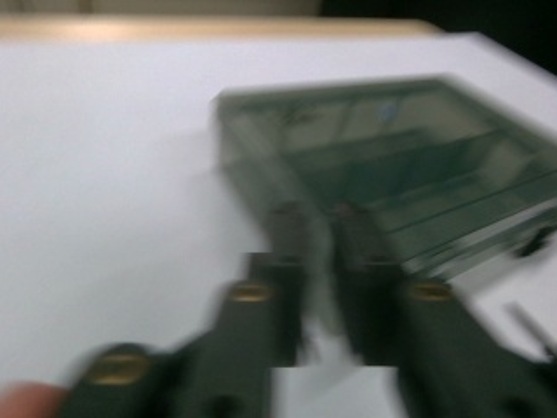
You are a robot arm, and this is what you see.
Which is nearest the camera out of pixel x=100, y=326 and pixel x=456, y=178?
Pixel x=100, y=326.
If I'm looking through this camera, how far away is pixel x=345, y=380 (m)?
~0.155 metres.
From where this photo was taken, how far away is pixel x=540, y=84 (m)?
~0.482 metres.
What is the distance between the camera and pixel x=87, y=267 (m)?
~0.167 metres.
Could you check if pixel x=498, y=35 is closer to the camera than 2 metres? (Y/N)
Y.
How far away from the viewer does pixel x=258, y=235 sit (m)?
~0.200 metres.
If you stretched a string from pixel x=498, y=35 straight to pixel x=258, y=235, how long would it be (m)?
~1.084 metres.
